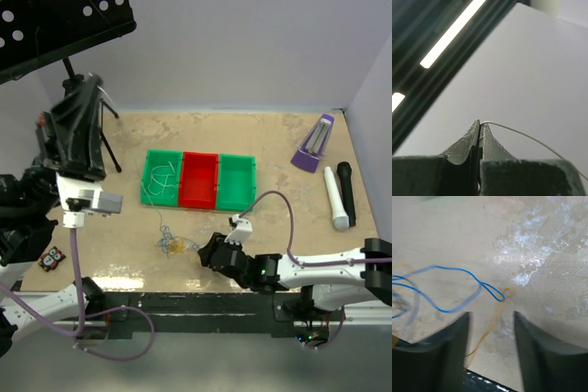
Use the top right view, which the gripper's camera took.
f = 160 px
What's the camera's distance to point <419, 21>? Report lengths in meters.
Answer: 1.351 meters
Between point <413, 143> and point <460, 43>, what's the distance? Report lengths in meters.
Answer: 1.347 meters
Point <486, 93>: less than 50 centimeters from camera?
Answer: no
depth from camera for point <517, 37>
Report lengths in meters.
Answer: 0.925 meters
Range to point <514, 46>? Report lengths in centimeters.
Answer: 90.6 centimeters
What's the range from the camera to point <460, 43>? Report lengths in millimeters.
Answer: 1852 millimeters
